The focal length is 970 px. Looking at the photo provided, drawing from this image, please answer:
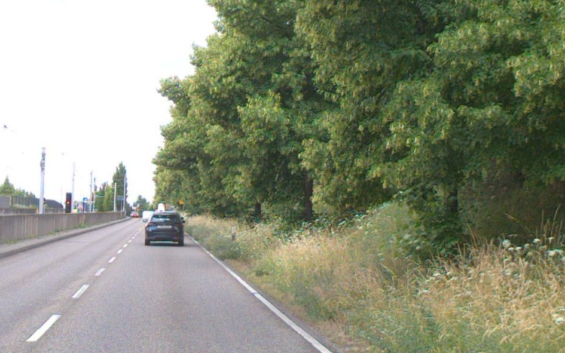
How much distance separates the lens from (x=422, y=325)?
1051 centimetres

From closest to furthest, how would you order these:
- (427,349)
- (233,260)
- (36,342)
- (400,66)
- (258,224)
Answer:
(427,349) < (36,342) < (400,66) < (233,260) < (258,224)

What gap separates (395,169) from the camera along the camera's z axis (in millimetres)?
13225

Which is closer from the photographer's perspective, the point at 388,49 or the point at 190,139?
the point at 388,49

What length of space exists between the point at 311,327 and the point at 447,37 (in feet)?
13.2

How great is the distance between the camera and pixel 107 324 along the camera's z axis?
42.4ft

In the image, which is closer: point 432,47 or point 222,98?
point 432,47

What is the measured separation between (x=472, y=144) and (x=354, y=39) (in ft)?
6.71

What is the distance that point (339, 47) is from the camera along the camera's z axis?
13.4 m

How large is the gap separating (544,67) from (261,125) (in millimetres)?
15481

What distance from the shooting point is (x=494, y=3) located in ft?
41.3

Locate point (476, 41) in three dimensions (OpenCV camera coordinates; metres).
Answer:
(2.32, -1.55, 11.98)

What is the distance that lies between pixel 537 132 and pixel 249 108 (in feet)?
47.8

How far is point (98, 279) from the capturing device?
2156cm

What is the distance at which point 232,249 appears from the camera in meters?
31.1

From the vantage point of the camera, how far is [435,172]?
12.8m

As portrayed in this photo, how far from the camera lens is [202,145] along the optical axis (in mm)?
43101

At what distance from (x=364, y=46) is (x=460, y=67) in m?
1.50

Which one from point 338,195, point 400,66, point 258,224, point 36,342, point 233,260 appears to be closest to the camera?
point 36,342

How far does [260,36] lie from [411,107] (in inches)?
603

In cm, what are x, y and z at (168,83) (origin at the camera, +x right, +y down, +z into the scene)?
(-682, -528, 5737)

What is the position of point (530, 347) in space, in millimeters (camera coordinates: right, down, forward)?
(1811, 1207, 7294)

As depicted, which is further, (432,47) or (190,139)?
(190,139)
